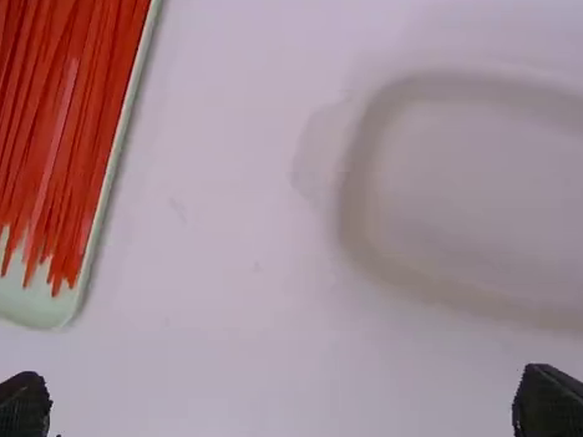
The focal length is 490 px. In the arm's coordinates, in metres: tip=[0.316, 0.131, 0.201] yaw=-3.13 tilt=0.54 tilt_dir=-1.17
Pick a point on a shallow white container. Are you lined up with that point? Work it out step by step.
Shallow white container: at (466, 288)
Going straight down, the gripper lands at: (363, 283)
Gap right in the image ~ 0.064 m
Gap up in the image ~ -0.002 m
Image right, in the arm's axes = (cos(yaw), sin(yaw)) = (cos(-3.13), sin(-3.13)) = (-1.000, -0.012)
Image up, in the arm's axes = (-sin(yaw), cos(yaw)) = (0.012, -1.000)
Move = gap right * image right + gap up * image up = 0.064 * (-1.000, -0.012) + (-0.002) * (0.012, -1.000) = (-0.064, 0.001) m
New position = tip + move = (0.316, 0.131) + (-0.064, 0.001) = (0.252, 0.132) m
Distance to move = sqrt((-0.064)**2 + 0.001**2) = 0.064 m
Lined up (within 0.02 m)? 0.064 >= 0.02, so no
